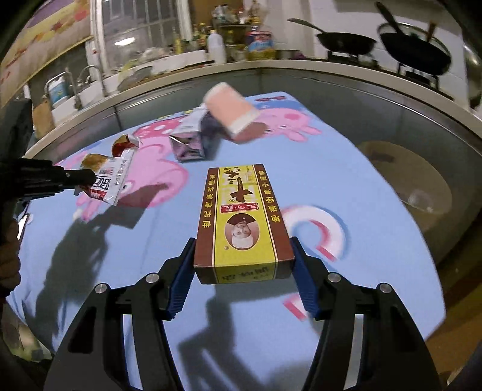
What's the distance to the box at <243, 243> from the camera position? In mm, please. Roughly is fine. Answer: 110 mm.
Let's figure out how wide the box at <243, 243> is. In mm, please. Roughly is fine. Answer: 58 mm.
